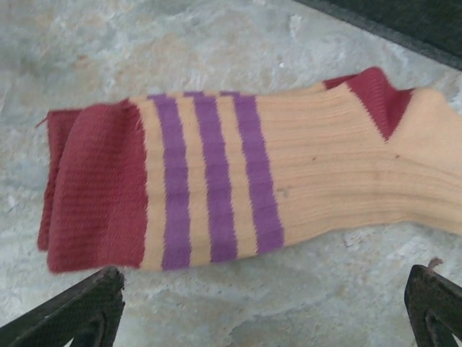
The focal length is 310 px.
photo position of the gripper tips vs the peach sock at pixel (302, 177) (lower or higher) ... Lower.
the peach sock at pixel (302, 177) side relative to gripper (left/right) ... Right.
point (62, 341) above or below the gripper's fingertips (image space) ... Below.
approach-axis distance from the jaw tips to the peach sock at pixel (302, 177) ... 7.2 cm.
